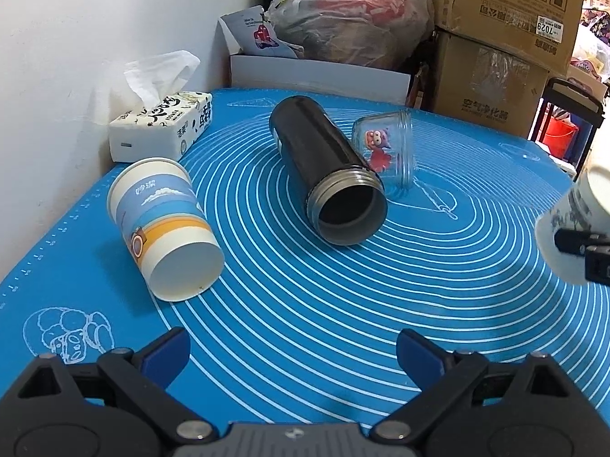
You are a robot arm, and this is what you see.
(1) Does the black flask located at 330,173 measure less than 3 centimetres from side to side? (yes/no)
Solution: no
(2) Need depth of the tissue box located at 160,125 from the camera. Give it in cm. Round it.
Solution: 32
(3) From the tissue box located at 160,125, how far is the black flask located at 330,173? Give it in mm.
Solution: 203
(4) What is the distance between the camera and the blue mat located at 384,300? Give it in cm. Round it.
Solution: 22
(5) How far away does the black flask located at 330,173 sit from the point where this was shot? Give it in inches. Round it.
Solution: 9
